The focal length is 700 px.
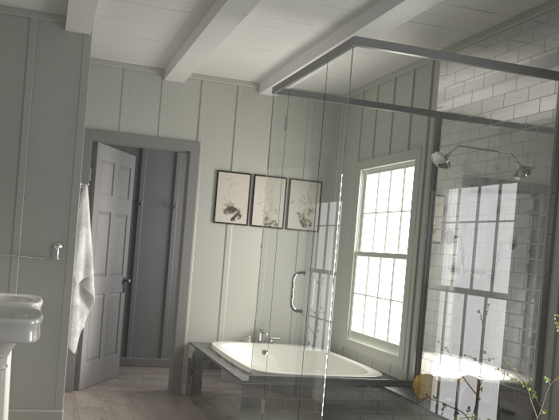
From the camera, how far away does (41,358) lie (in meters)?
4.68

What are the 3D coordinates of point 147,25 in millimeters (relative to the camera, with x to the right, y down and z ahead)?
(-914, -1265, 4914)

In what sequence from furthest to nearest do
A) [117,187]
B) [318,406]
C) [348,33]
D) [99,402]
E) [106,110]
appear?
1. [117,187]
2. [106,110]
3. [99,402]
4. [348,33]
5. [318,406]

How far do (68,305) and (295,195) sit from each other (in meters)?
1.86

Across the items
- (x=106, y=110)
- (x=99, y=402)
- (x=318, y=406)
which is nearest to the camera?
(x=318, y=406)

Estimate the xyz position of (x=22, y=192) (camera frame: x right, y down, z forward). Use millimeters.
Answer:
(-1729, -122, 4673)

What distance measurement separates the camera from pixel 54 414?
469cm

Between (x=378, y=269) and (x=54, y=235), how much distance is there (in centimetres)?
239

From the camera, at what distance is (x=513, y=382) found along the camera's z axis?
146 inches

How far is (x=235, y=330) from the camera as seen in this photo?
6.19 meters

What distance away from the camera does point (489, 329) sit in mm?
3663

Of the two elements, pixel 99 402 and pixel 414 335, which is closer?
pixel 414 335

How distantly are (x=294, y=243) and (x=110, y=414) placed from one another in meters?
2.21

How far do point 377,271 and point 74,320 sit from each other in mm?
2437

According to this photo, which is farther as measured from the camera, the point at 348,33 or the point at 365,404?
the point at 348,33

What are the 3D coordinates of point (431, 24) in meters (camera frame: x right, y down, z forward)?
(0.93, -1.14, 4.50)

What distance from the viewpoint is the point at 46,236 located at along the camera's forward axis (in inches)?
186

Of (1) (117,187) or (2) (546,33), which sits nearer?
(2) (546,33)

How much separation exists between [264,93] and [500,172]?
9.77ft

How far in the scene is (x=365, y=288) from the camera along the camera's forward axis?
11.3 ft

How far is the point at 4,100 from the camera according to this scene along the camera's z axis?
184 inches

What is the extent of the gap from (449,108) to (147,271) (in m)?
4.41

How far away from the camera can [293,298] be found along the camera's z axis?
372cm
